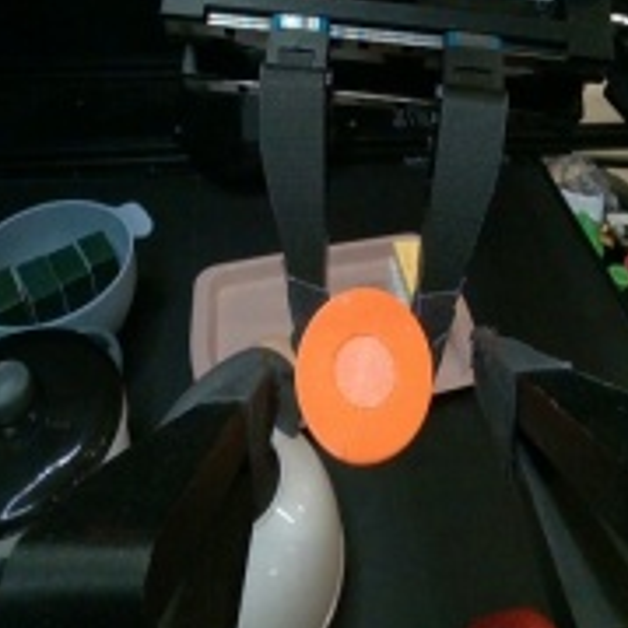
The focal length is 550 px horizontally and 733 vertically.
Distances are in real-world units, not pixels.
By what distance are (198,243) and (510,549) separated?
1.116ft

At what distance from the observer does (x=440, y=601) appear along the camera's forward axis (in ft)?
1.09

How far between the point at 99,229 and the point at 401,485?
27.4 centimetres

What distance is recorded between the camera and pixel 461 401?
42.0 centimetres

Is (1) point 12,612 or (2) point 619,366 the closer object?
(1) point 12,612

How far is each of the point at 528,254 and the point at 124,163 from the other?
430 mm

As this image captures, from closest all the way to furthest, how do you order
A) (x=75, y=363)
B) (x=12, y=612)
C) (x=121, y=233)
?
(x=12, y=612) → (x=75, y=363) → (x=121, y=233)

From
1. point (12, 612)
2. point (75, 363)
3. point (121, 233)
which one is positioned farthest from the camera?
point (121, 233)

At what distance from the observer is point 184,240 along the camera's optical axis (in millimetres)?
535

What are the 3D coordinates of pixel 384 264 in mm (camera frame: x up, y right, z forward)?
(35, 66, 511)

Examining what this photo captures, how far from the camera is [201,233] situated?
1.776 feet

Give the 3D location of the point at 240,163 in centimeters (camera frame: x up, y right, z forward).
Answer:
(11.8, -7.6, 57.8)

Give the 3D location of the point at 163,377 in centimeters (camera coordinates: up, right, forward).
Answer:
(-3.6, -11.4, 43.6)

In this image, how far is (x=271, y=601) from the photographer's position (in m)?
0.27

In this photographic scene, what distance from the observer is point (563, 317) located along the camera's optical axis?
1.560 feet

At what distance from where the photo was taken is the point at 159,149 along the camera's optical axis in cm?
61.7

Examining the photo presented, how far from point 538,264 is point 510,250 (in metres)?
0.03

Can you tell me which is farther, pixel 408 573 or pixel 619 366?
pixel 619 366

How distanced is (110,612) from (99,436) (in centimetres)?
25.1

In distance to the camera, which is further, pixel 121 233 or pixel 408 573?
pixel 121 233

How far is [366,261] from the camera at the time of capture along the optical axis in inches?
20.15

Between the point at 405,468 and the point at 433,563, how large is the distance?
5.6 centimetres

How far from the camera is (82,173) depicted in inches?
23.67
